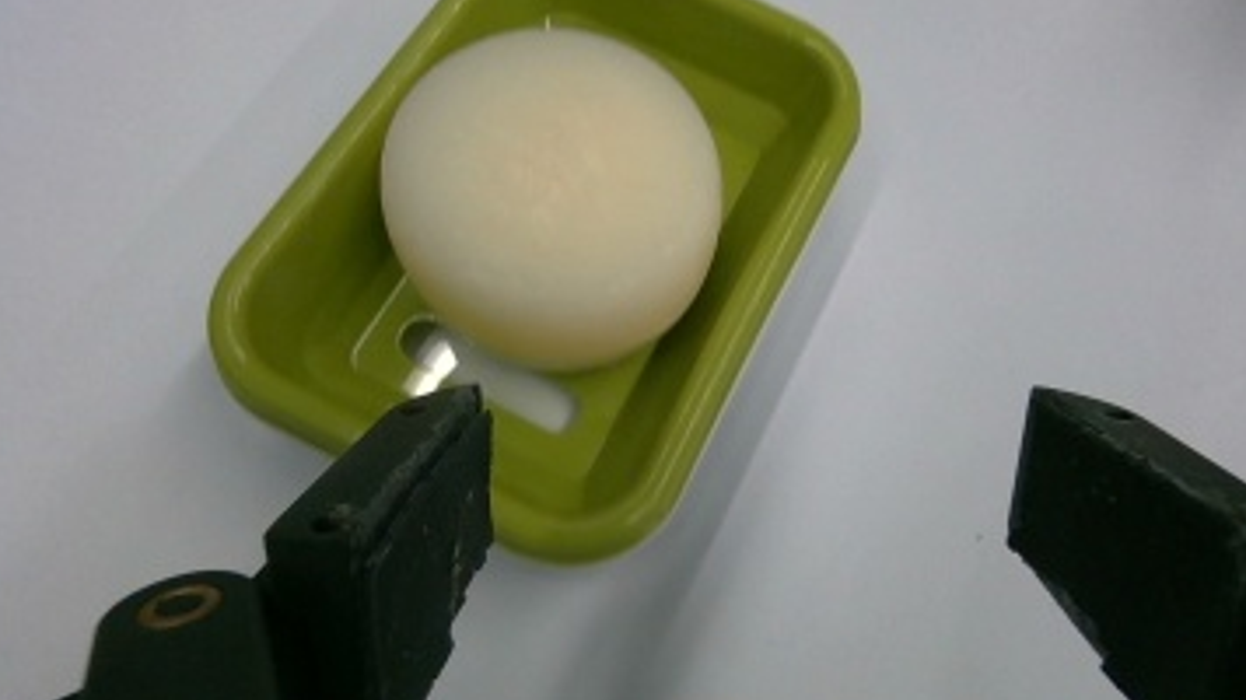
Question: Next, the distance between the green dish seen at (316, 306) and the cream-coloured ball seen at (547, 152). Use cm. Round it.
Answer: 6 cm

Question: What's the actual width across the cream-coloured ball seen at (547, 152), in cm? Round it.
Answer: 6 cm

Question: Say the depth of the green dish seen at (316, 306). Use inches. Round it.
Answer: 6 in

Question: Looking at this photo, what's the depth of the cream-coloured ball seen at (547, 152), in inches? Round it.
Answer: 6 in

